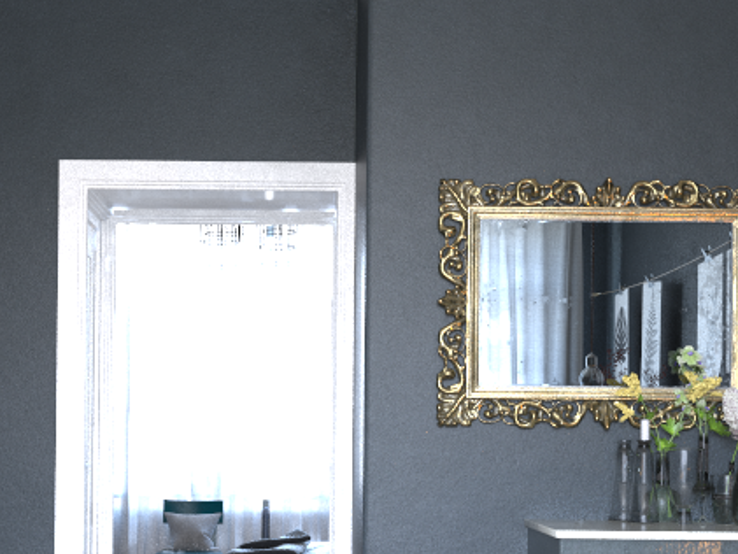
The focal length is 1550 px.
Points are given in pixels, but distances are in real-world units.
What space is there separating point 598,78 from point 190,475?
6096 millimetres

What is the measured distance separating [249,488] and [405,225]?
5.78 m

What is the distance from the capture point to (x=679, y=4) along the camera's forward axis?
5.02 meters

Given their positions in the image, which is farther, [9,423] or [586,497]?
[9,423]

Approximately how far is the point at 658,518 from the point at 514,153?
1216 millimetres

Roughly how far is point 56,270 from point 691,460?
2613mm

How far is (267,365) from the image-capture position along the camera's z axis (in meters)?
11.0

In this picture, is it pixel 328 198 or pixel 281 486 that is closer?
pixel 328 198

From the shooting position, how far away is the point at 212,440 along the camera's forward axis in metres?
10.4

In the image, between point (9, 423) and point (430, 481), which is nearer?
point (430, 481)

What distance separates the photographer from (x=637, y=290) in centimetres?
490

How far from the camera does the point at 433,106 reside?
4956 millimetres

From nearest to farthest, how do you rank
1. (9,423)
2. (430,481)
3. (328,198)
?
(430,481) → (9,423) → (328,198)

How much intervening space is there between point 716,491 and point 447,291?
101cm

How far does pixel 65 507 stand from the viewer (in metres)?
5.86

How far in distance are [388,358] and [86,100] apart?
1.90 m

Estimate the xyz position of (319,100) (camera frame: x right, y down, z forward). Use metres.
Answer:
(-0.19, -0.68, 6.10)

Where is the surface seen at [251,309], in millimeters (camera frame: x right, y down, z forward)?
(-796, 221, 10523)

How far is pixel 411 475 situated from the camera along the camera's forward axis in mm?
4833

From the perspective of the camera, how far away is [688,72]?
5.00 meters

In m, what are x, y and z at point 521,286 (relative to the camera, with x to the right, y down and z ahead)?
(0.47, 0.03, 4.89)

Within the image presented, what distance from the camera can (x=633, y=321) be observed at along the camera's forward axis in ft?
16.0

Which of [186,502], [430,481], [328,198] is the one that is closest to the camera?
[430,481]
